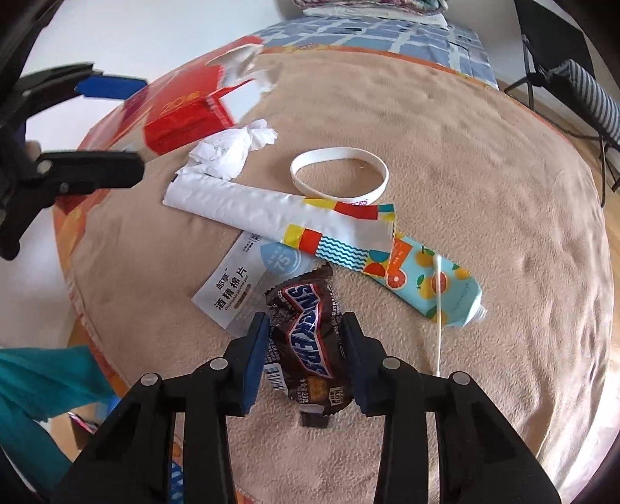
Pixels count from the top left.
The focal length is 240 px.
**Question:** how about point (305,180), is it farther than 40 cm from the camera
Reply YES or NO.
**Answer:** NO

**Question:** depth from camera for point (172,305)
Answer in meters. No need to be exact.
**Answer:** Approximately 0.16 m

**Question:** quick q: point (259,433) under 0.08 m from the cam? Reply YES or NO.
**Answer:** NO

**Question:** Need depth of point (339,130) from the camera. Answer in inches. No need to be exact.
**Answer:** Approximately 8 in

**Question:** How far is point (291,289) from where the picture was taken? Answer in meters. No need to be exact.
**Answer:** Approximately 0.12 m

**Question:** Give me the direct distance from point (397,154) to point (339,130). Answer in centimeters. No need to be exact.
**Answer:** Approximately 6 cm

